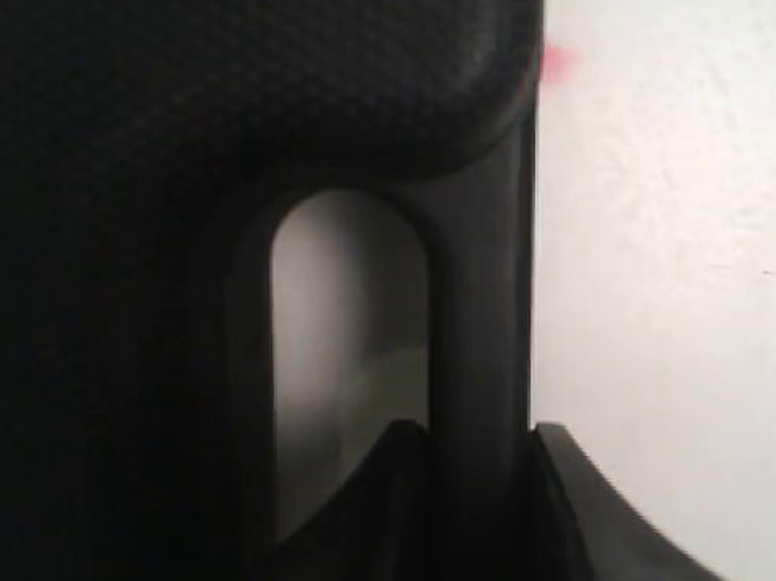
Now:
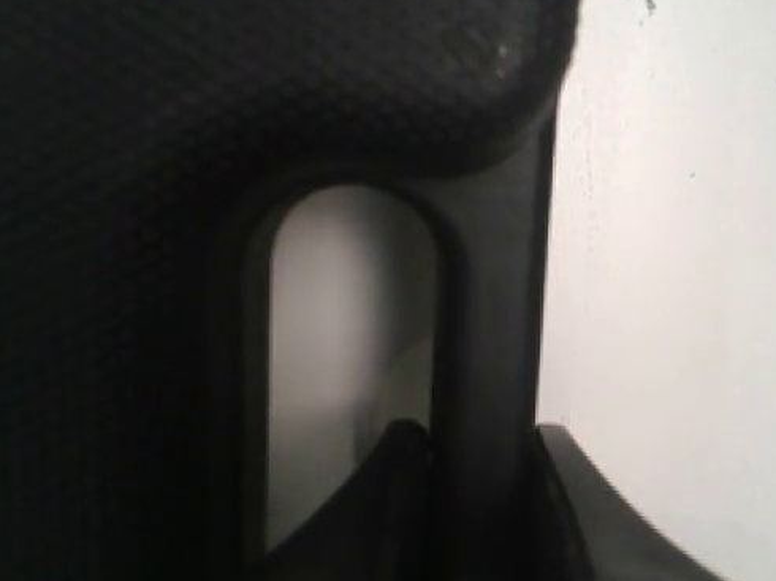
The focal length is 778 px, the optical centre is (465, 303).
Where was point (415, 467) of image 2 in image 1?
on the gripper
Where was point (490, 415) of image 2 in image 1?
moved
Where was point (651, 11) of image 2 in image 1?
out of view
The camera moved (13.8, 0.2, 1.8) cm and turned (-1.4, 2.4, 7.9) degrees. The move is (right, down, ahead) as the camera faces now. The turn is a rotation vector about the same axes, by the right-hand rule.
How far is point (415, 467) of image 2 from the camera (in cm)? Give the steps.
In image 1: it moves with the camera, so can't triangulate
Depth by eye ≈ 10.0 cm
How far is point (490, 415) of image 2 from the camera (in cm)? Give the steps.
In image 1: it moved, so can't triangulate
Depth by eye ≈ 10.4 cm
